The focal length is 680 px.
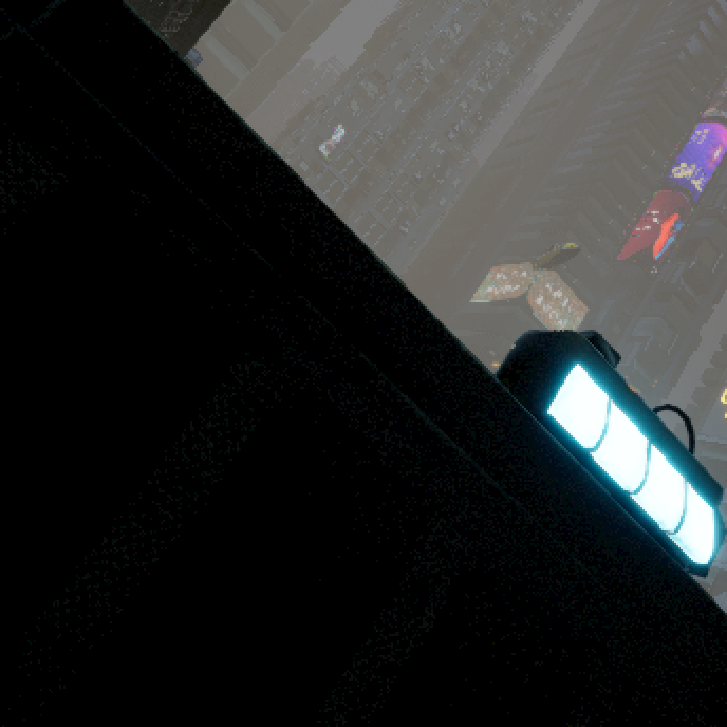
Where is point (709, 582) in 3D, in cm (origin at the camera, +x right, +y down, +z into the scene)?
(2865, 1806, 6755)

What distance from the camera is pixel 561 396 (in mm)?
2903

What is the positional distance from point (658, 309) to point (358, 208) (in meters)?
37.5

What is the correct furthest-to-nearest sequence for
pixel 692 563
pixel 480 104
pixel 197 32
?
pixel 480 104
pixel 197 32
pixel 692 563

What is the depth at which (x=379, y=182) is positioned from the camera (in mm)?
69676

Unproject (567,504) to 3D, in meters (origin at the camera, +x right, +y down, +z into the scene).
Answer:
(0.77, 0.53, 2.97)

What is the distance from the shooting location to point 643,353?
81.1m

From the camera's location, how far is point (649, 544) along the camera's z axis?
3.23m

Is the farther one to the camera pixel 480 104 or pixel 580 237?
pixel 580 237

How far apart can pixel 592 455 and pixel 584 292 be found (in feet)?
282

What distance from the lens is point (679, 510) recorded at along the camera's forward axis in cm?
323

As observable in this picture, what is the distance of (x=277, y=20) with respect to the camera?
63589 millimetres

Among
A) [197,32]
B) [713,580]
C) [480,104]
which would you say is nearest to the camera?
[197,32]

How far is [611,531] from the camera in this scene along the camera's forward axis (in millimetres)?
3105

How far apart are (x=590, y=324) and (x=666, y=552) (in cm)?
8523

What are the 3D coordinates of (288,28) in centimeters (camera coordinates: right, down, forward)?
(-741, -3375, 6431)

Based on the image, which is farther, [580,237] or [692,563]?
[580,237]

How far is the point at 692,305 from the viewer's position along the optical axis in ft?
278

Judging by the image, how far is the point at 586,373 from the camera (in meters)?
3.00

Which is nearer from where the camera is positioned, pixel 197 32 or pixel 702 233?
pixel 197 32

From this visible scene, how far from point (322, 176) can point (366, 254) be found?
212ft

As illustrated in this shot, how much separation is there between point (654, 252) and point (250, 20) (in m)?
54.5

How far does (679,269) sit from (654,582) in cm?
8980
